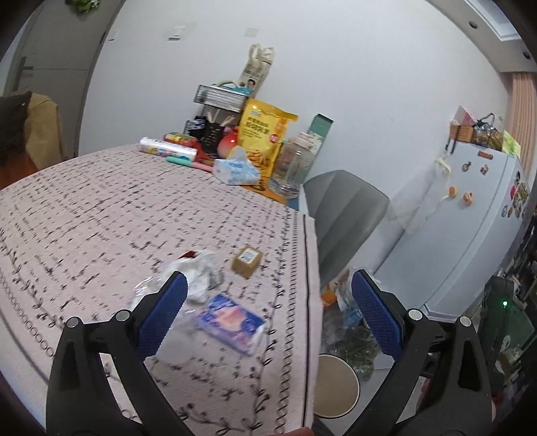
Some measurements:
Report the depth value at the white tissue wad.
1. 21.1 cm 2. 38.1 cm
1
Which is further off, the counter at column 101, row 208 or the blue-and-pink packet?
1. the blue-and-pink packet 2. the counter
2
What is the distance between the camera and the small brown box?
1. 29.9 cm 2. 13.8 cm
1
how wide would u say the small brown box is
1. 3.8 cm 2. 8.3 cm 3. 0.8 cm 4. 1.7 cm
1
